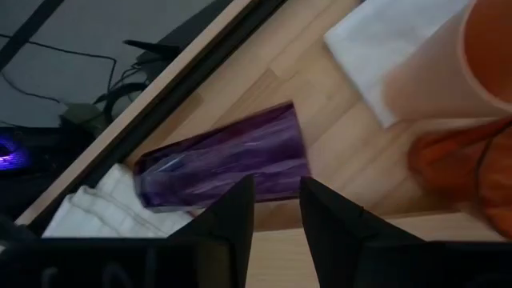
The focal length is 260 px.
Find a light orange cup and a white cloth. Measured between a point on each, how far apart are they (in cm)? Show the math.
Light orange cup: at (450, 82), depth ≈ 14.8 cm
White cloth: at (376, 37), depth ≈ 25.3 cm
Gap in the image plane ≈ 7.1 cm
Depth gap = 25.3 - 14.8 = 10.5 cm
Distance = sqrt(gap in the image plane^2 + depth gap^2) = sqrt(7.1^2 + 10.5^2) = 12.7 cm
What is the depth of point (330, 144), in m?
0.274
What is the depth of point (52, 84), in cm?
123.0
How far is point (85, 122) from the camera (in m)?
0.997
